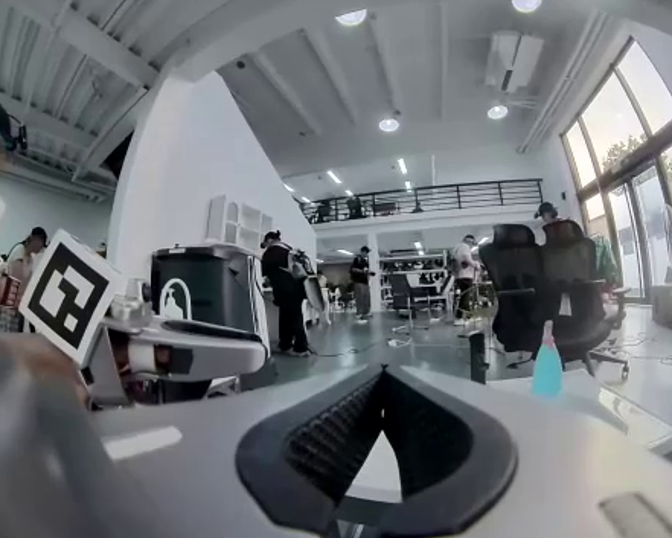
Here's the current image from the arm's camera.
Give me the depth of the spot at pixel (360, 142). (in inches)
Somewhere near 244.7 in.

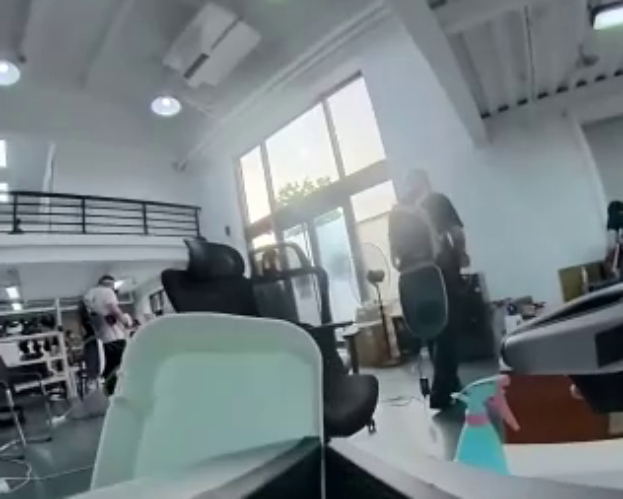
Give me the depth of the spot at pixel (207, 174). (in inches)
Somewhere near 250.4 in.

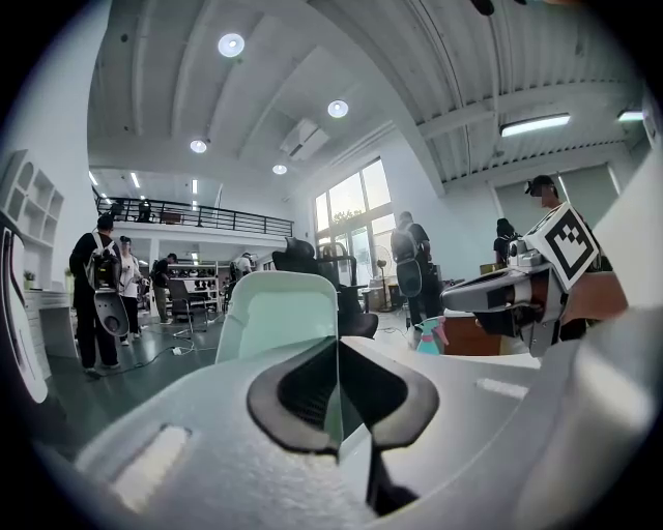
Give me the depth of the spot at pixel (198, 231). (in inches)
Somewhere near 148.6 in.

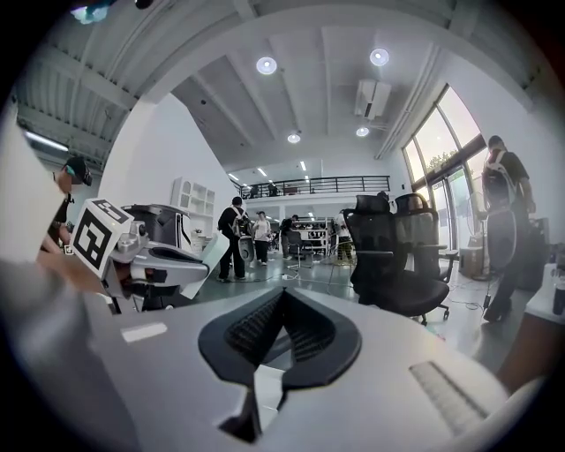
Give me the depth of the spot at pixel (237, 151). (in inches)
Somewhere near 249.8 in.

